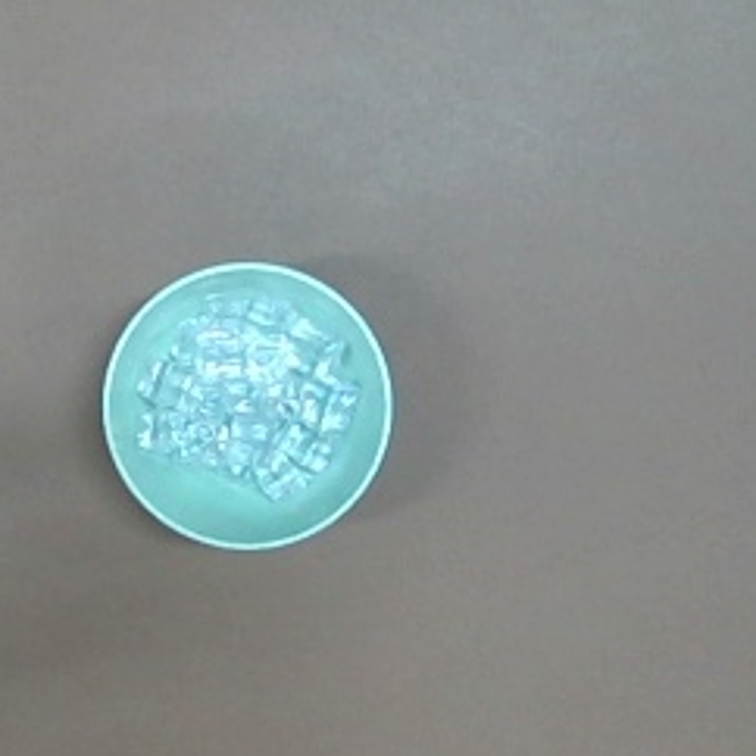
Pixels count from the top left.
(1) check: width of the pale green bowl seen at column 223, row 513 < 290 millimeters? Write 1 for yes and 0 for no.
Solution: 1
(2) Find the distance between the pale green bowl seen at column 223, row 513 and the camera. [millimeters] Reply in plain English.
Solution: The estimated depth of the pale green bowl seen at column 223, row 513 from the camera is 594 millimeters.
